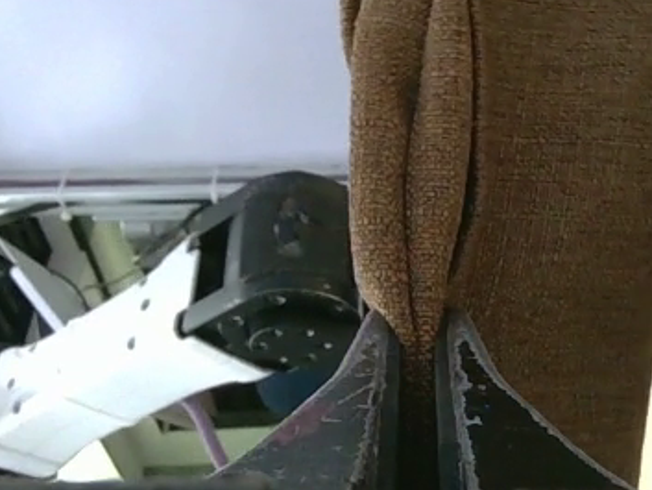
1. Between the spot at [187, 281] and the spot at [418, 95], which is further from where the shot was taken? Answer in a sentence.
The spot at [187, 281] is the farther one.
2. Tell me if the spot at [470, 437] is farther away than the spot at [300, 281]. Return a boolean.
False
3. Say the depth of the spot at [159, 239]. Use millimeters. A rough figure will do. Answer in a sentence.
The spot at [159, 239] sits about 814 millimeters away.
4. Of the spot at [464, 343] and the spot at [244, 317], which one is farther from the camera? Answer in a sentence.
The farther one is the spot at [244, 317].
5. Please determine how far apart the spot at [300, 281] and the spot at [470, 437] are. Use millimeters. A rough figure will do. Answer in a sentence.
It's about 257 millimeters.
